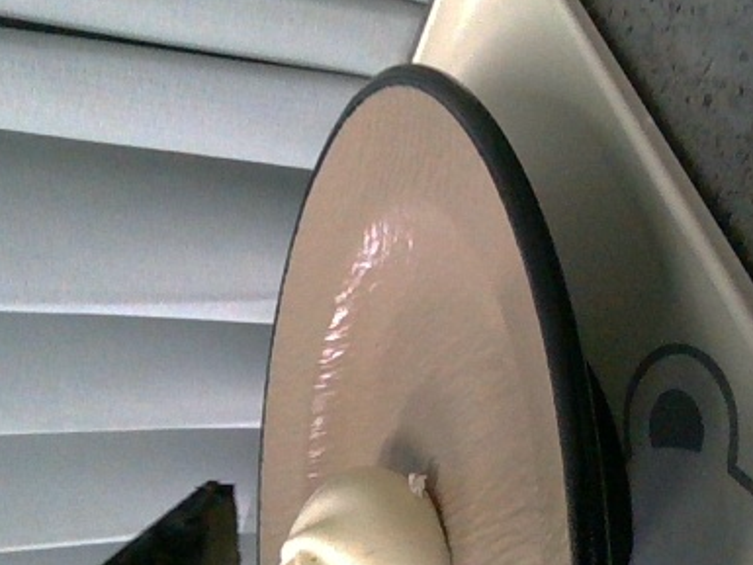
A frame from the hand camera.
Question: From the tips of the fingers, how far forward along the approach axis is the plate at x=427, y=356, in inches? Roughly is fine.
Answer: roughly 4 inches

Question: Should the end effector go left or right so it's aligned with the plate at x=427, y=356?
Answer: left

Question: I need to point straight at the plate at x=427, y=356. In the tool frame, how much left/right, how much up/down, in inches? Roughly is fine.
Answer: 1 inch to the left, then 2 inches down

